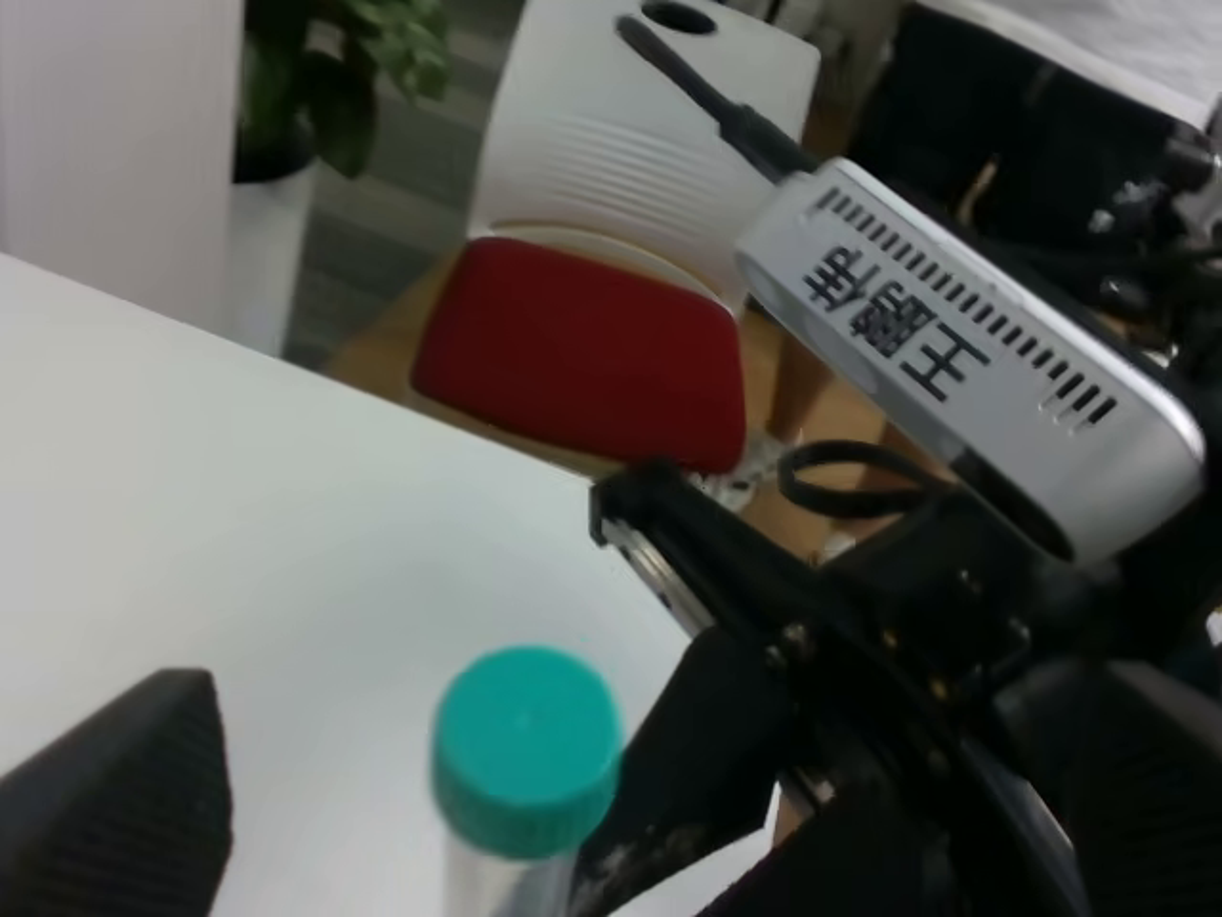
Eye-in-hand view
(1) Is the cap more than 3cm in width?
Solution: No.
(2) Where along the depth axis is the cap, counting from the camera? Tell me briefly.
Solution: In camera coordinates, the cap has a depth of 12.6cm.
